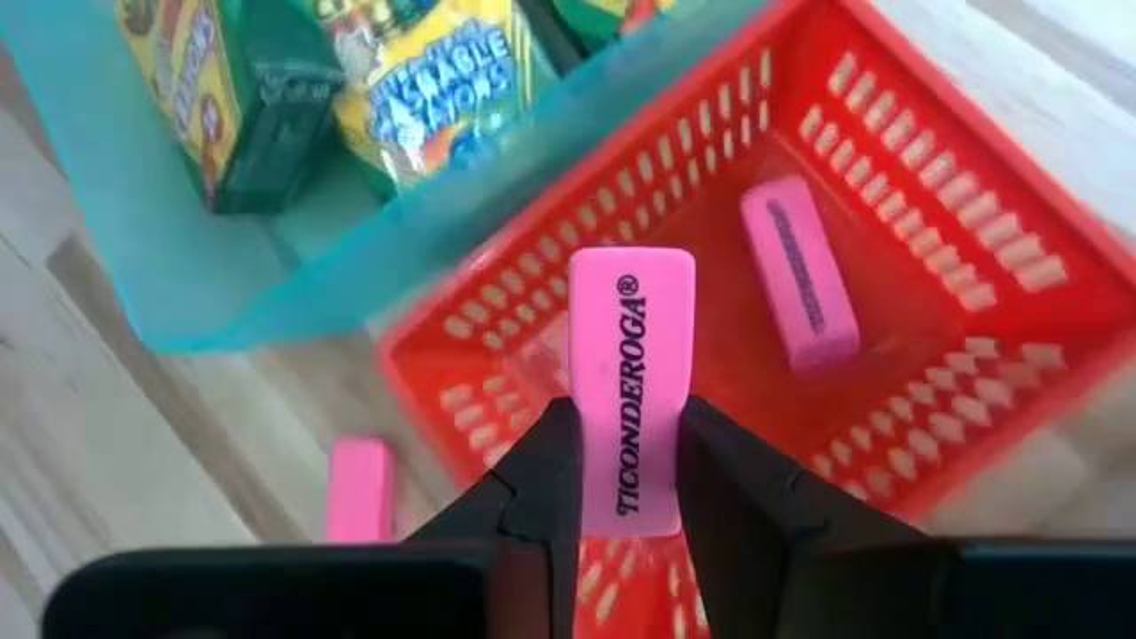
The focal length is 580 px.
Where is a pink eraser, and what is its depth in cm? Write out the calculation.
Pixel: (631, 380)
Endpoints: (631, 247), (631, 536)
Apparent size = 536 - 247 = 289 px
Actual size ≈ 5.1 cm
Depth = focal length × actual size / apparent size = 580 × 5.1 / 289 = 10.2 cm
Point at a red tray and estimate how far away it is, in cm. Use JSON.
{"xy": [923, 267], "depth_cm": 17.1}
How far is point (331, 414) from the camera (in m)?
0.219
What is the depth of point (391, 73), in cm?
18.6
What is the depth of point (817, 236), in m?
0.172
